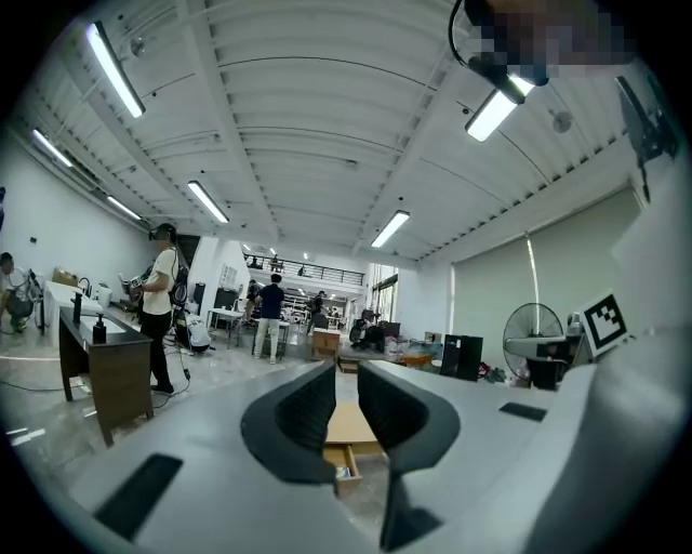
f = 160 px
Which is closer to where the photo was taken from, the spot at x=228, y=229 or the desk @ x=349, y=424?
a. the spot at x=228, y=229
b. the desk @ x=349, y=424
b
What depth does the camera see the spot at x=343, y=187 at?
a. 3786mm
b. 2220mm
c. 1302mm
b
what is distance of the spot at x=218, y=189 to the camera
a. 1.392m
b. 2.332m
b
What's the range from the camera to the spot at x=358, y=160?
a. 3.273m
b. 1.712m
b
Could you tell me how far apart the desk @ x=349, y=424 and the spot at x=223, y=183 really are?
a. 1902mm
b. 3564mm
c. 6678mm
b
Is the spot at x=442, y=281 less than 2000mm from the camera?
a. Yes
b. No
b
